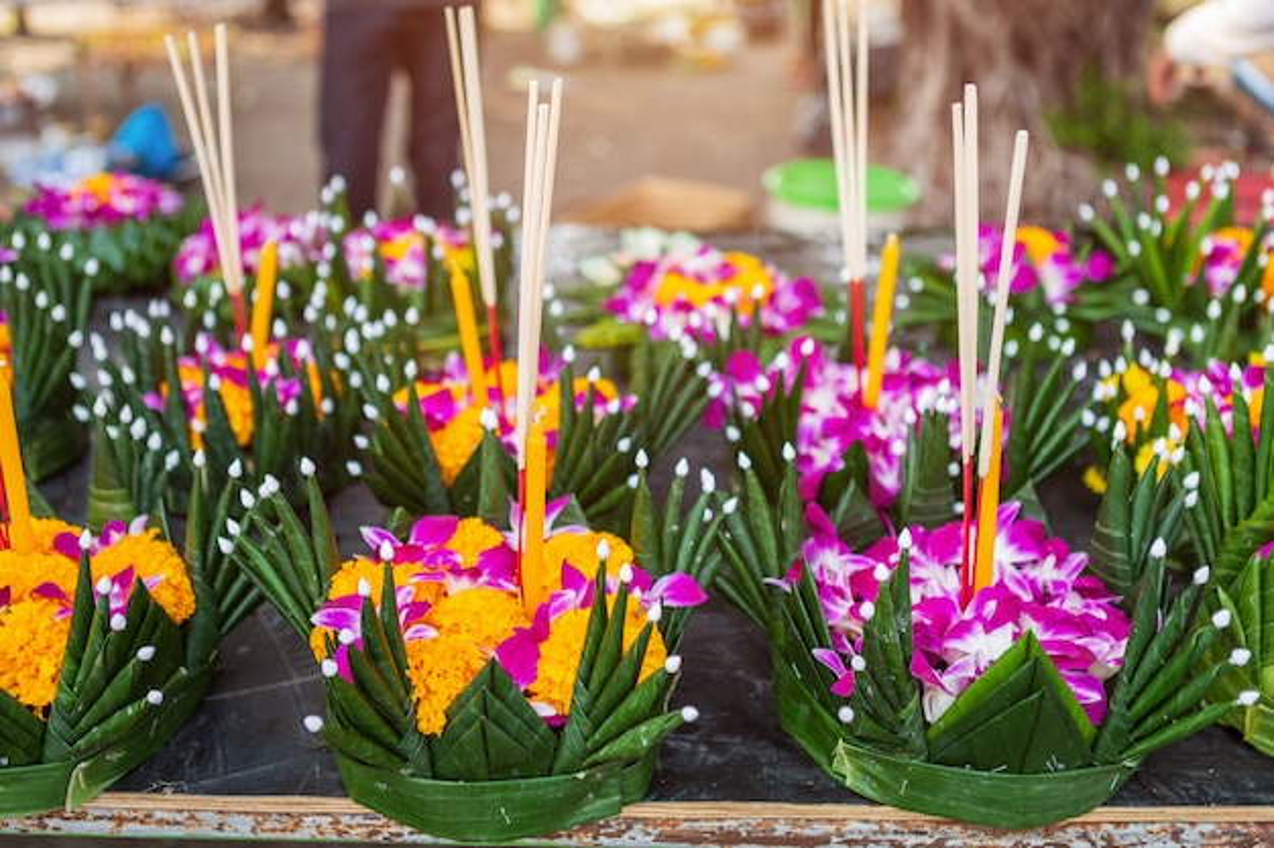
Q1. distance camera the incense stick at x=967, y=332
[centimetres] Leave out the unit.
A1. 100.2

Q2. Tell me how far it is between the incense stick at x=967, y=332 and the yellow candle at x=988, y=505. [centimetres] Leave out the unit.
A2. 9.9

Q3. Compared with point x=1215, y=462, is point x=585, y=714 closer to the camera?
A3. Yes

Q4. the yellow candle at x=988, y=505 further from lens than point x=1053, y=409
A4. No

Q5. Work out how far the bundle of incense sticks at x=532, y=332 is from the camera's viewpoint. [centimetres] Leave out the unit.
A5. 103.8

